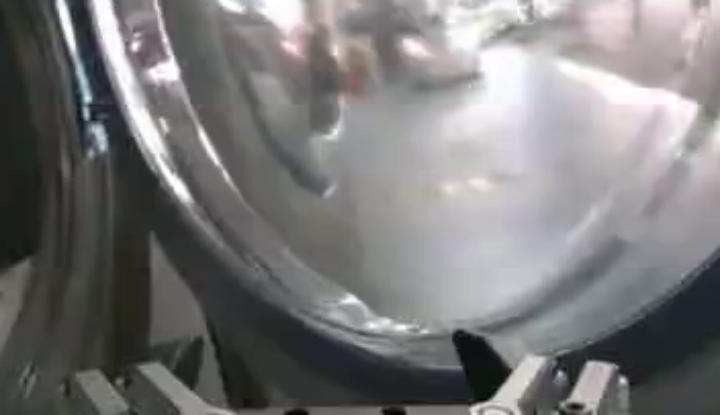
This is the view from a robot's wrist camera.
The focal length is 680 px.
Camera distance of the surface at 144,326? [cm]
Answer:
50.3
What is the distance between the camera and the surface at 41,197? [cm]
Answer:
44.4
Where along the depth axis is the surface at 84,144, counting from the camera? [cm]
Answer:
47.0
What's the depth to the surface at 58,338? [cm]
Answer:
41.1
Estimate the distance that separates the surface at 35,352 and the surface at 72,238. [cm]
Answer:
8.6
